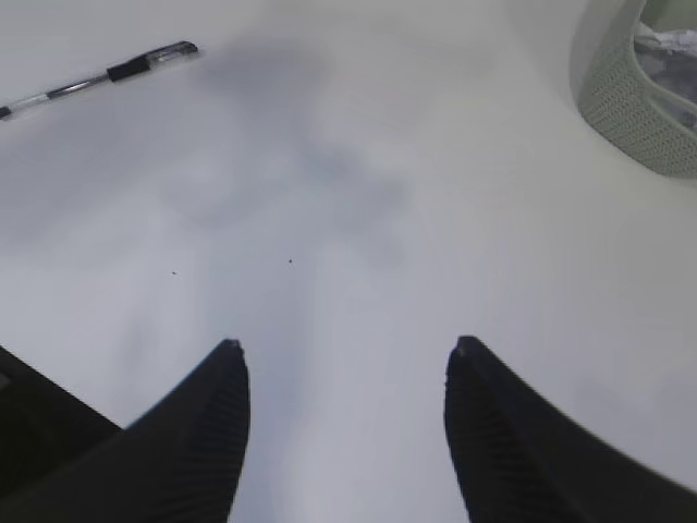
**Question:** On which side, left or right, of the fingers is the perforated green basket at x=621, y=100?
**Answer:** right

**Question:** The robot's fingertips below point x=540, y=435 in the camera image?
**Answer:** nope

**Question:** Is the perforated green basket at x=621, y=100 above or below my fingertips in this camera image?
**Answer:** above

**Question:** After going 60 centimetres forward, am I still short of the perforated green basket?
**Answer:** nope

